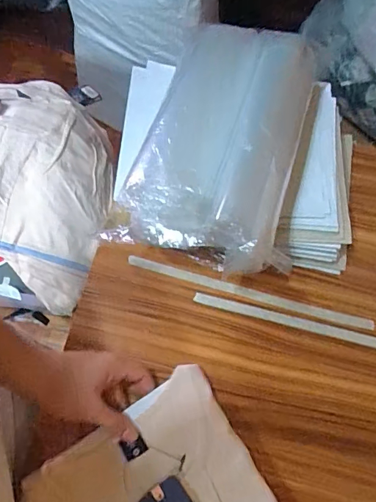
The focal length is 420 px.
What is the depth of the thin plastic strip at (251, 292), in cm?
53.7
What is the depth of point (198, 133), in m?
0.433
